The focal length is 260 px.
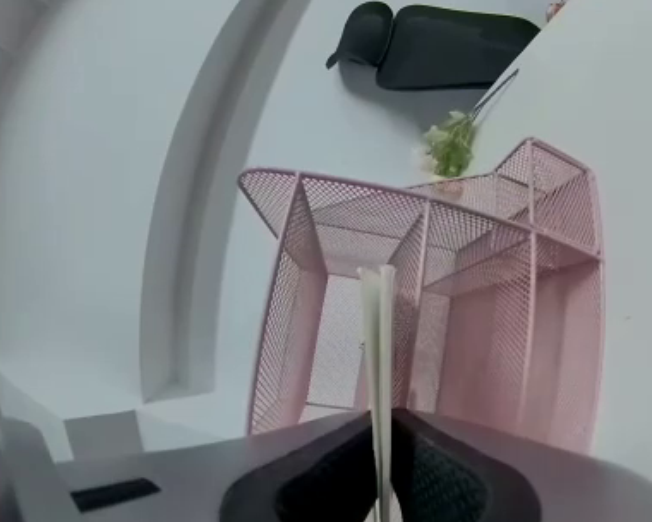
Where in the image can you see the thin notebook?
(380, 342)

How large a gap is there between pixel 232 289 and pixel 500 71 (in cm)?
94.3

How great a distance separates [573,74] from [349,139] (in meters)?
0.63

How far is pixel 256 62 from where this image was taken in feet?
2.65

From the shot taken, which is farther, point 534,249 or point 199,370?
point 199,370

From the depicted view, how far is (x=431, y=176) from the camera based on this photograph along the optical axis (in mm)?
528

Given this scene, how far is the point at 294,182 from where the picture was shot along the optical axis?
0.15m

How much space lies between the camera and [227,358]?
78.1 cm

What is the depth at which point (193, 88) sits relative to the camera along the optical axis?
66.3 centimetres

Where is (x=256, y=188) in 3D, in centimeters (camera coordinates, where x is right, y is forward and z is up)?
(-4.7, 17.4, 4.8)

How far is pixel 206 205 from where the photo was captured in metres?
0.80

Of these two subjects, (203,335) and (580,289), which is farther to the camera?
(203,335)

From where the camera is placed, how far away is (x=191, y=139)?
730mm

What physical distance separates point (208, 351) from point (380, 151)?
807mm

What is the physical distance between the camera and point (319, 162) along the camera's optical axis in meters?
0.77

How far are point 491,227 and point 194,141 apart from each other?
85.4 centimetres

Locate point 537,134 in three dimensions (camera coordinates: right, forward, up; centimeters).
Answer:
(26.0, 24.7, 17.2)
